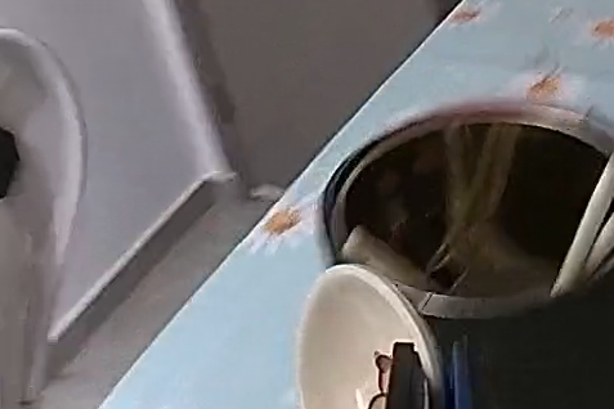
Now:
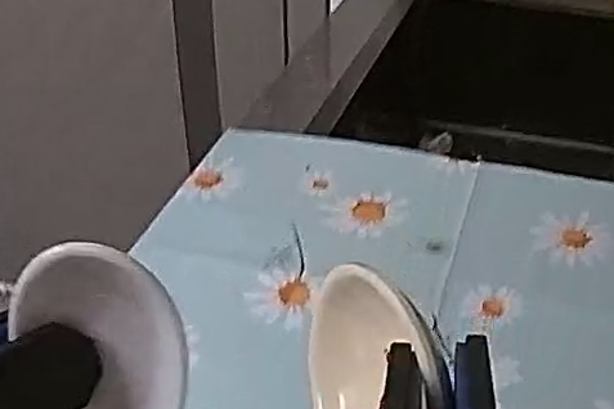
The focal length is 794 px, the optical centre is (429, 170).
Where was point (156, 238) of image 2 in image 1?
[423, 56]
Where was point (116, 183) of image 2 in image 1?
[371, 79]
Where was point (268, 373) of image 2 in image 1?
hidden
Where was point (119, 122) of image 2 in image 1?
[372, 21]
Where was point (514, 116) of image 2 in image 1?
out of view
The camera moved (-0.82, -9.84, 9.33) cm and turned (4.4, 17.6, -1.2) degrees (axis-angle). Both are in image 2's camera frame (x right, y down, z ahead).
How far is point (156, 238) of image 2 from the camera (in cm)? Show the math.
Match in image 1: (423, 56)
Lens distortion: too large to triangulate
Estimated depth ≈ 54.9 cm
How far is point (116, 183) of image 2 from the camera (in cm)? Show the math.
Match in image 1: (371, 79)
Lens distortion: too large to triangulate
Estimated depth ≈ 143.9 cm
